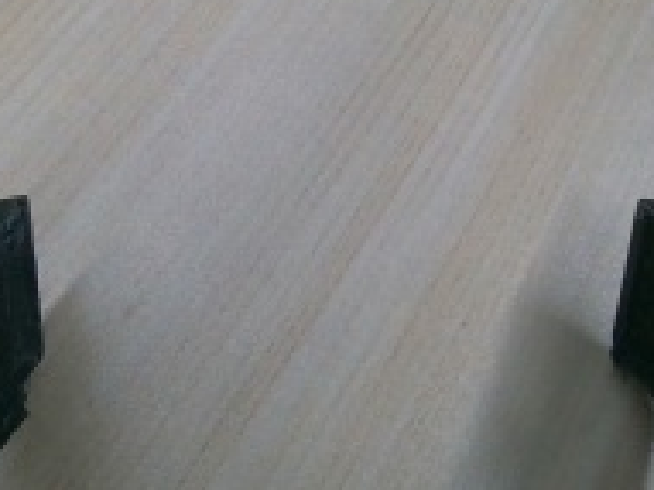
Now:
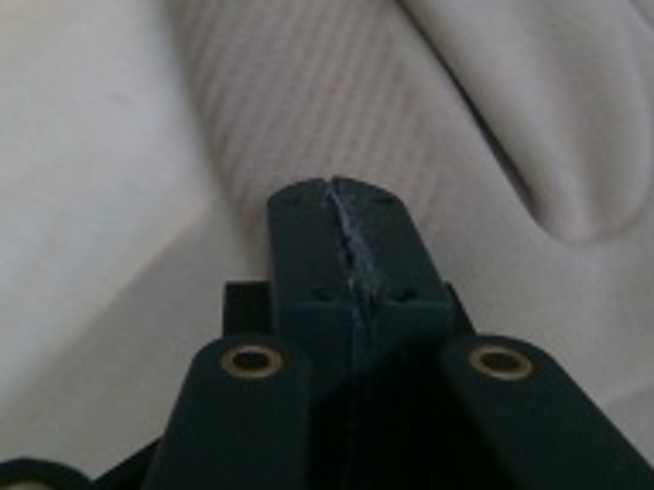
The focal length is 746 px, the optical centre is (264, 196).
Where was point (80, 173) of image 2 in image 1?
out of view
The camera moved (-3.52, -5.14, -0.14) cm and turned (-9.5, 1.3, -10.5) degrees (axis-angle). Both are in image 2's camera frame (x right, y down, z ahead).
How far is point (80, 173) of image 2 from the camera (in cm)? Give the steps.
Match in image 1: out of view, so can't triangulate
Estimated depth ≈ 12.2 cm
